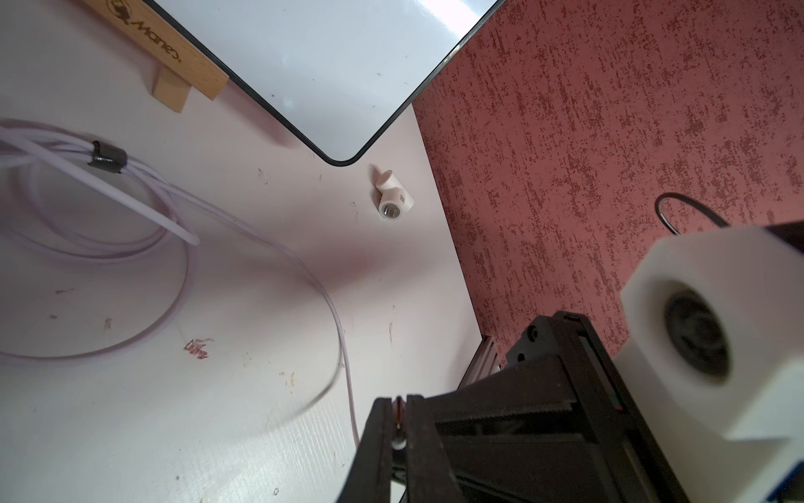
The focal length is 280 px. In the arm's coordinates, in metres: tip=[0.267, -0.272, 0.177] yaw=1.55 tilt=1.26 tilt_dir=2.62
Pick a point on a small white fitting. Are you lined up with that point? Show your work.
Small white fitting: at (398, 200)
Where the gripper would land if lowered straight down: (176, 416)
Gap right in the image ~ 0.187 m
Gap up in the image ~ 0.271 m
Image right, in the arm's axes = (cos(yaw), sin(yaw)) = (cos(1.55), sin(1.55)) = (0.021, 1.000)
Image up, in the arm's axes = (-sin(yaw), cos(yaw)) = (-1.000, 0.021)
Move = gap right * image right + gap up * image up = 0.187 * (0.021, 1.000) + 0.271 * (-1.000, 0.021) = (-0.267, 0.193) m
Goal = tip + move = (0.267, -0.272) + (-0.267, 0.193) = (0.000, -0.079) m
Distance to move = sqrt((-0.267)**2 + 0.193**2) = 0.329 m
Lined up (within 0.02 m)? 0.329 >= 0.02, so no
